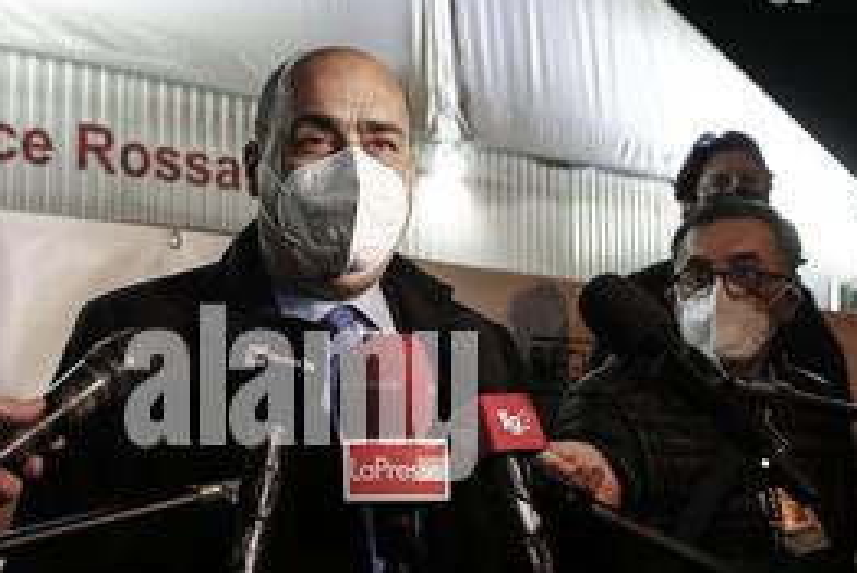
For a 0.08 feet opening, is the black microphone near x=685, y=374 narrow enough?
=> nope
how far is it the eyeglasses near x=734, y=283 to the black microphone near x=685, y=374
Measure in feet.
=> 2.1
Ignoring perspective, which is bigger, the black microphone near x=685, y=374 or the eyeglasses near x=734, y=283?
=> black microphone
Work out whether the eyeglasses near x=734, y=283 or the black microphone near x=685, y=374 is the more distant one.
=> eyeglasses
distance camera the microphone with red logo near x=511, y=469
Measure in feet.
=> 4.6
